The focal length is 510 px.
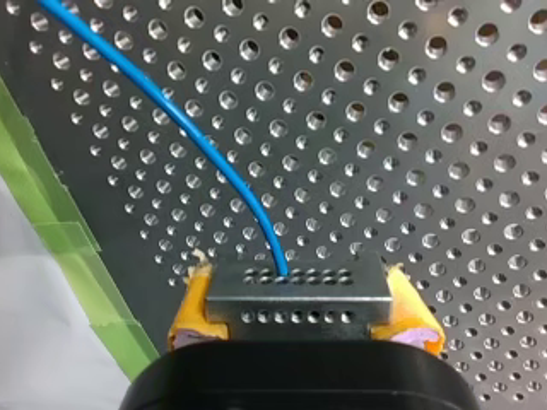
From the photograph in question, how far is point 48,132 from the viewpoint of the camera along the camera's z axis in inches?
11.80

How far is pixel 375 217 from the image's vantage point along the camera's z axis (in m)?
0.273

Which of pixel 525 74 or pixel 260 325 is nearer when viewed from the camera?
pixel 260 325

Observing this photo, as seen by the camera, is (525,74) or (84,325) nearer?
(525,74)

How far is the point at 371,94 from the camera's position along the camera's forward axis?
0.774 ft

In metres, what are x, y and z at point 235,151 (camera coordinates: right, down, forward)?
(-0.020, -0.028, 0.273)

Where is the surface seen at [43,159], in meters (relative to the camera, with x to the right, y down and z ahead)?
(-0.137, -0.027, 0.313)

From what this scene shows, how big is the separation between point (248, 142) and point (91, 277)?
0.562 ft

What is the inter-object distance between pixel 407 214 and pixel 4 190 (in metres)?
0.253

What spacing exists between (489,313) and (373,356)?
23.7cm

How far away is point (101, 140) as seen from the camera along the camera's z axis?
293mm

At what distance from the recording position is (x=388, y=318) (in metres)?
0.111

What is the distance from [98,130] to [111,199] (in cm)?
4.6

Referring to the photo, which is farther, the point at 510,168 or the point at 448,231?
the point at 448,231

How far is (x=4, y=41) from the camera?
27.3 centimetres

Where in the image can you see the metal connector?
(299,294)

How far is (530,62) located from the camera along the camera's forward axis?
0.210m

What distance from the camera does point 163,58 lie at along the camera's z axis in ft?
0.833
